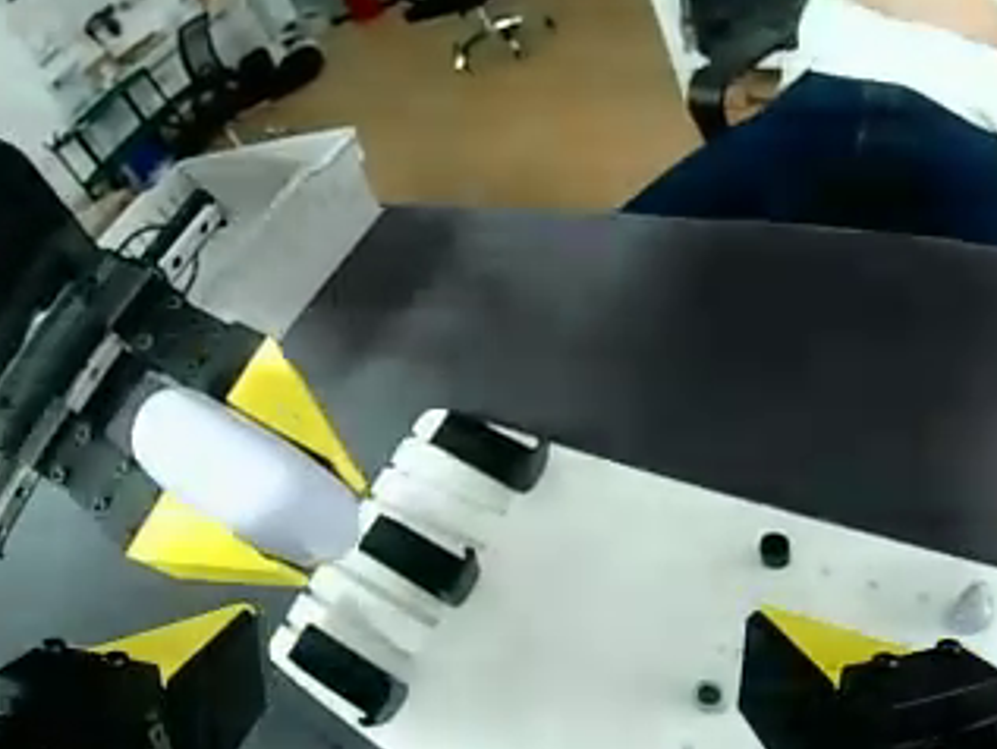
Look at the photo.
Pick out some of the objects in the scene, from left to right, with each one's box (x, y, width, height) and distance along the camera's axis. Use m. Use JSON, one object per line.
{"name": "white plastic bin", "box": [101, 129, 280, 208], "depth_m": 0.462}
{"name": "black office chair", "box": [160, 13, 92, 144], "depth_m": 2.982}

